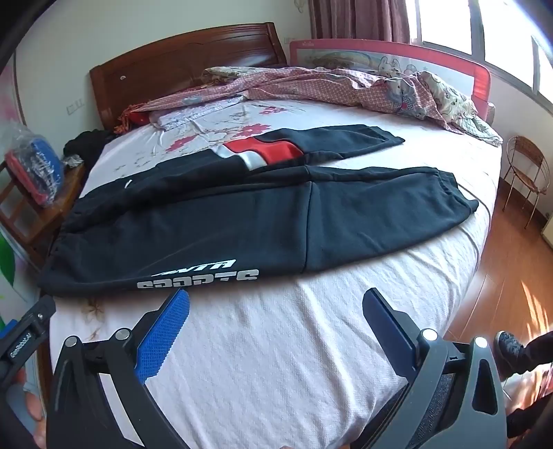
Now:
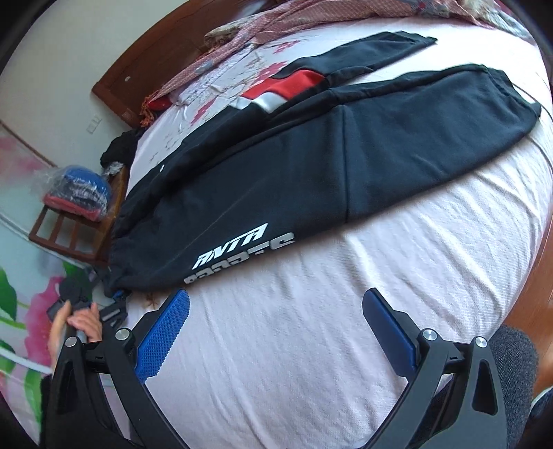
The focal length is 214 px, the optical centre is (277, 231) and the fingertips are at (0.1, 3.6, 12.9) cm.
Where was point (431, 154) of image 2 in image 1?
[374, 234]
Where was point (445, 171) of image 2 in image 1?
[383, 247]
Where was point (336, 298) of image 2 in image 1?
[289, 329]
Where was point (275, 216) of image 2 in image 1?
[243, 255]
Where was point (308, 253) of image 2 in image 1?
[266, 292]
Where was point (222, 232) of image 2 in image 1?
[189, 258]
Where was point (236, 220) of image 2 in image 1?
[204, 252]
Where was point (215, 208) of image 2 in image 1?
[182, 238]
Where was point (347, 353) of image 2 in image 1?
[297, 374]
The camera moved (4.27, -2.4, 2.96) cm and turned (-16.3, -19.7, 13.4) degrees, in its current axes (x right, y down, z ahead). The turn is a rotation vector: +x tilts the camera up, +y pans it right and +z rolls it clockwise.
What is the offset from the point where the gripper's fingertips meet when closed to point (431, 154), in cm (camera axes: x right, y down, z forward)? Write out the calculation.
Same point in image 1: (374, 234)
Lens distortion: too large to triangulate
Depth by eye ≈ 14.5 cm
Right of the camera ≈ 13.8 cm
Down from the camera ≈ -6.9 cm
Offset = (right, down, depth) - fingertips = (13.8, -6.9, 14.5) - (0.1, 3.6, 12.9) = (13.7, -10.5, 1.6) cm
If I closed now, would that point be between the fingertips? no
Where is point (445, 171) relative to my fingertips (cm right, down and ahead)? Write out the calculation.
Same point in image 1: (383, 247)
Lens distortion: too large to triangulate
Depth by eye ≈ 13.4 cm
Right of the camera ≈ 14.2 cm
Down from the camera ≈ -5.1 cm
Offset = (right, down, depth) - fingertips = (14.2, -5.1, 13.4) - (0.1, 3.6, 12.9) = (14.1, -8.7, 0.5) cm
If I closed now, would that point be between the fingertips? no
